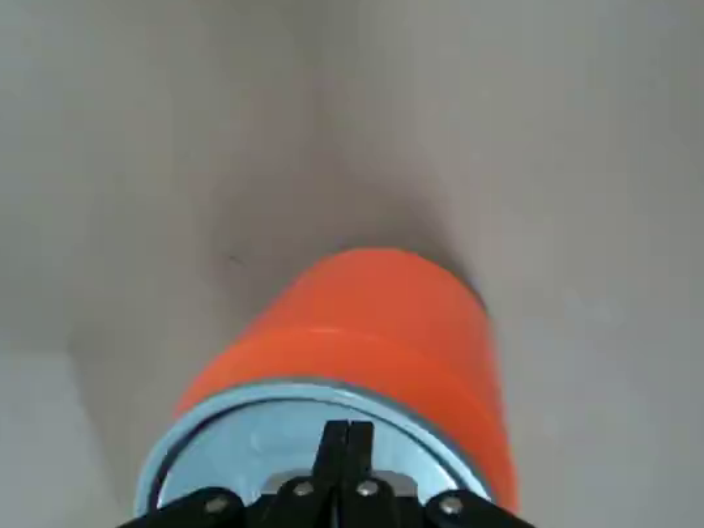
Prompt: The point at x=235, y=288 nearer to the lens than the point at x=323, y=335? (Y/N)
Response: N.

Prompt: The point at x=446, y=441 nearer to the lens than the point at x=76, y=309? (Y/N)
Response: Y.

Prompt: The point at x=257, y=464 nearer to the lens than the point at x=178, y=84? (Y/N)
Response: Y.

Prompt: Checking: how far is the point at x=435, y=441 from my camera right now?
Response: Approx. 14.9 centimetres.

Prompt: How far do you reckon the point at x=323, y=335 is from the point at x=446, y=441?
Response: Approx. 5.8 centimetres.

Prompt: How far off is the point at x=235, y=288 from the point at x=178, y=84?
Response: Approx. 14.6 centimetres.

